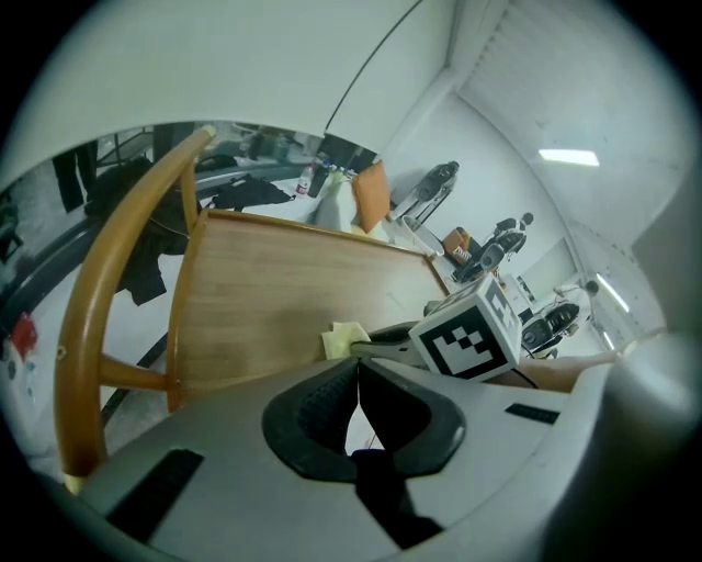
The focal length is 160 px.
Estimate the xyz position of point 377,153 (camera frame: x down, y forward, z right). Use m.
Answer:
(-1.791, 2.011, 0.334)

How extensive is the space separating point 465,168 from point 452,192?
557 mm

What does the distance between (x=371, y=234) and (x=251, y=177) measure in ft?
3.491

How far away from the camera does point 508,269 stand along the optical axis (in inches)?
124.71

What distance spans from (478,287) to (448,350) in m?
0.055

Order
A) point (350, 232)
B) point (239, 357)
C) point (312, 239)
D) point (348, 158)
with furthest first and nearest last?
1. point (348, 158)
2. point (350, 232)
3. point (312, 239)
4. point (239, 357)

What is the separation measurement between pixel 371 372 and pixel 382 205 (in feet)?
4.964

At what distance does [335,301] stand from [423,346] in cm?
18.1

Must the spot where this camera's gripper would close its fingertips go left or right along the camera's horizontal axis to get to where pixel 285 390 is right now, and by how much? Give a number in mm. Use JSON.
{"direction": "left", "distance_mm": 40}

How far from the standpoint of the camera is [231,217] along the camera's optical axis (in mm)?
244

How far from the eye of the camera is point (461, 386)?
62 mm

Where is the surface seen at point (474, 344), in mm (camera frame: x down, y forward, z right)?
(47, 100, 87)

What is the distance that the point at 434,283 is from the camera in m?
0.509

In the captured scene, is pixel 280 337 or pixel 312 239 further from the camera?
pixel 312 239

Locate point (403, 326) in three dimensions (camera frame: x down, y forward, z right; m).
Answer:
(0.066, 0.218, 0.067)

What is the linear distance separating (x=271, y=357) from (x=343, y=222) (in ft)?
3.028

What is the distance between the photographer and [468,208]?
2931 millimetres

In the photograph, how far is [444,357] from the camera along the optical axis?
4.47 inches

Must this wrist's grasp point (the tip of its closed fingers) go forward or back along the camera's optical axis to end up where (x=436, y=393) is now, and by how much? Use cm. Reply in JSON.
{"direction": "back", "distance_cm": 5.0}

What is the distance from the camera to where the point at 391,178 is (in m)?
3.064

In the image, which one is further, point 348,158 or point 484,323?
point 348,158

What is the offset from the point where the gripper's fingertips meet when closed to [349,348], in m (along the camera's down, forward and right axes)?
(0.047, 0.119, -0.015)

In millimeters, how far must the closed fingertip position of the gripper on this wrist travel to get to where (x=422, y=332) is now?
50

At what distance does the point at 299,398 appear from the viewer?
0.196 ft

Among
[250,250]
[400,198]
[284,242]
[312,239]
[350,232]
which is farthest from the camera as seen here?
[400,198]

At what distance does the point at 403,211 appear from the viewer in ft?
9.444

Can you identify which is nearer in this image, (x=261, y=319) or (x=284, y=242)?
(x=261, y=319)
